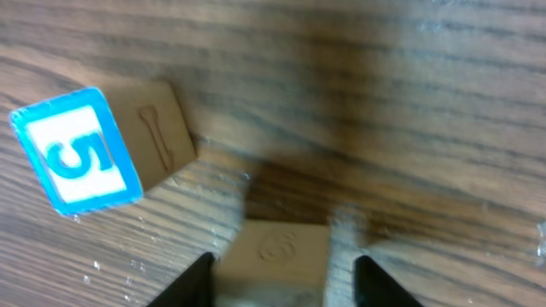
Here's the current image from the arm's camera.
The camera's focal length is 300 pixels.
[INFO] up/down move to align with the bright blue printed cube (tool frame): 0.046 meters up.
